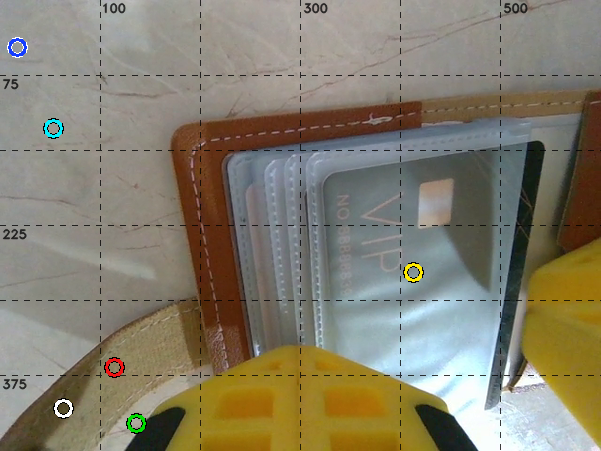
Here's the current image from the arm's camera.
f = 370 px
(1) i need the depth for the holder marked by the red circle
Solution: 8.1 cm
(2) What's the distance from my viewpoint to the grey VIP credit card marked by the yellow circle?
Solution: 8.8 cm
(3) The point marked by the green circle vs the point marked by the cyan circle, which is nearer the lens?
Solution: The point marked by the cyan circle
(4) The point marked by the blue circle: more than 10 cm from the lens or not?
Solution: No
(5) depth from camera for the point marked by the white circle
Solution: 7.0 cm
